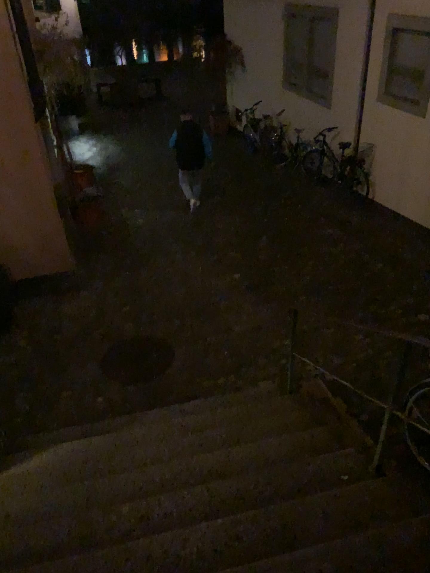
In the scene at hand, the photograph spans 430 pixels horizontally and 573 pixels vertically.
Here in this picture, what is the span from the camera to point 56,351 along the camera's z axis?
473 cm

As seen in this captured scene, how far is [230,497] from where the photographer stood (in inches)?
94.8

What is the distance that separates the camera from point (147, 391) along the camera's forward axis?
165 inches

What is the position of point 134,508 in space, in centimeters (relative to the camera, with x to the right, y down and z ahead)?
(-41, 117, 242)

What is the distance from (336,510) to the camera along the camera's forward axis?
7.08 ft

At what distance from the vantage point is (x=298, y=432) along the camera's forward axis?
3.06m

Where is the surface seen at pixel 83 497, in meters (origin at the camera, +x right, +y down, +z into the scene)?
(-0.73, 1.20, 2.63)

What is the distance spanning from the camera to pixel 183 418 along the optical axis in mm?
3594

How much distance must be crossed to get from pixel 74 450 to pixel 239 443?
3.92ft

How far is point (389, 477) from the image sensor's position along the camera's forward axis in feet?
7.91

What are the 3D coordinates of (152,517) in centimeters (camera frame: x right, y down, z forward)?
(-30, 116, 231)

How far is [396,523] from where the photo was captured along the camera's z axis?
200cm

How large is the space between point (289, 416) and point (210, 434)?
0.57m

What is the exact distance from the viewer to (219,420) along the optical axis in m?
3.46

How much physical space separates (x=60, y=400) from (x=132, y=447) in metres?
1.23
